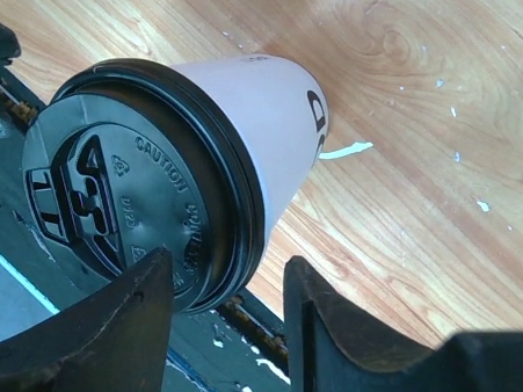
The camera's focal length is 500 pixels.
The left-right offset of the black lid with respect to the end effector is 26 millimetres to the left.
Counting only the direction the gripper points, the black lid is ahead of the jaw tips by 20 millimetres.
